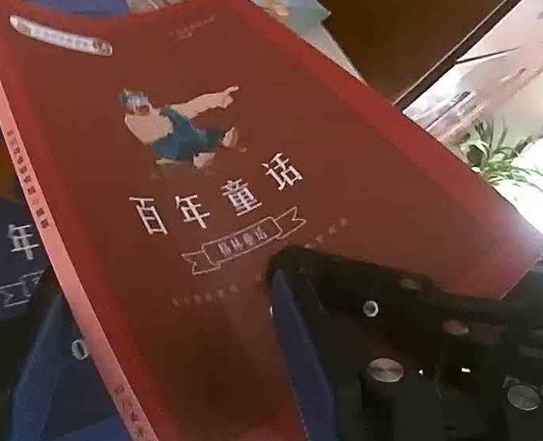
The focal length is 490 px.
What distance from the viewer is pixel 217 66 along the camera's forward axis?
0.708 ft

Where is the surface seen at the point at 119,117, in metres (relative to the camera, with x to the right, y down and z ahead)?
(-0.058, -0.039, 0.177)

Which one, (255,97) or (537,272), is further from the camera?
(255,97)

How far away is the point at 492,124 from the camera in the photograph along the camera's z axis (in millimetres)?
1470

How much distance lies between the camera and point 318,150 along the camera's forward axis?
0.190 meters

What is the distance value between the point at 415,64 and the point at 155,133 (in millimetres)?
294

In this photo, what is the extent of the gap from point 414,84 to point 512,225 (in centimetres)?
26.9

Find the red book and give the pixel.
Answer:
[202,209]

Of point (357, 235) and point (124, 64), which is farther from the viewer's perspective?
point (124, 64)

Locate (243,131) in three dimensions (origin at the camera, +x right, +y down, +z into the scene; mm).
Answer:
(-11, -36, 194)

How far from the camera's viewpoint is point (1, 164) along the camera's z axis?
175 mm

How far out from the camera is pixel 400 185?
18.0 cm

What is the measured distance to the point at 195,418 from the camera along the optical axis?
11.6cm

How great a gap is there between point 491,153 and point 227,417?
1559 millimetres

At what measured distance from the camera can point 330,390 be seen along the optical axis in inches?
3.19

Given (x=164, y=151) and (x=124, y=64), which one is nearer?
(x=164, y=151)

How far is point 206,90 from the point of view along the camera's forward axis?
0.675ft
